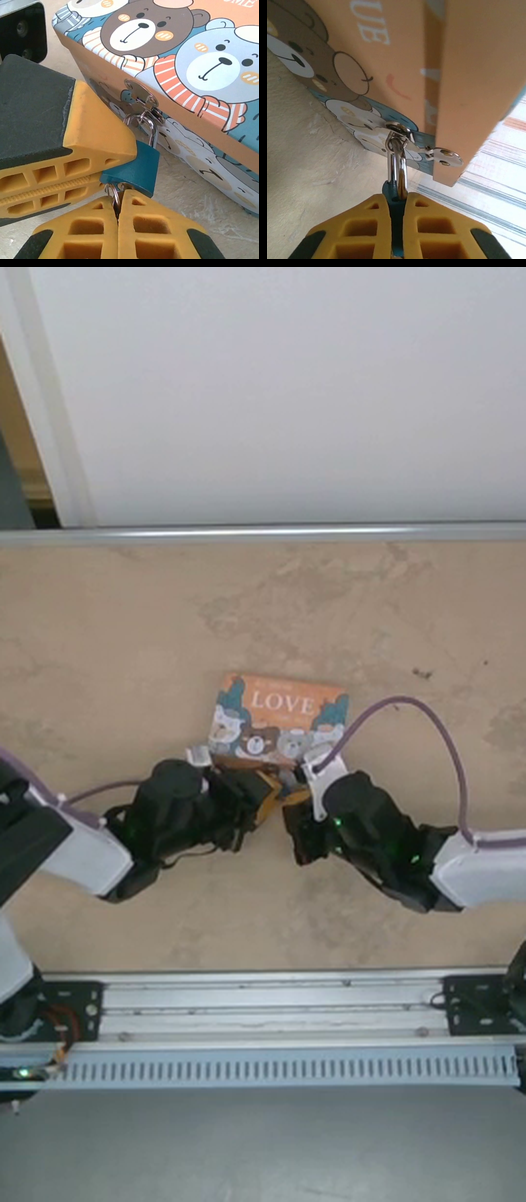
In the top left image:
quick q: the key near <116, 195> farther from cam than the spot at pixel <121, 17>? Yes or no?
No

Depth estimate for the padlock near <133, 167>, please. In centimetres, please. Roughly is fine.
Roughly 9 cm

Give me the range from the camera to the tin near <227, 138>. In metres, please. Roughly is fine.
Roughly 0.08 m

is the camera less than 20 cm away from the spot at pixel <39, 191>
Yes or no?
Yes

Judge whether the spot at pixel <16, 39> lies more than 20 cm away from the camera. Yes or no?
No

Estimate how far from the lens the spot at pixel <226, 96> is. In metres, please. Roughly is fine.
Roughly 0.08 m

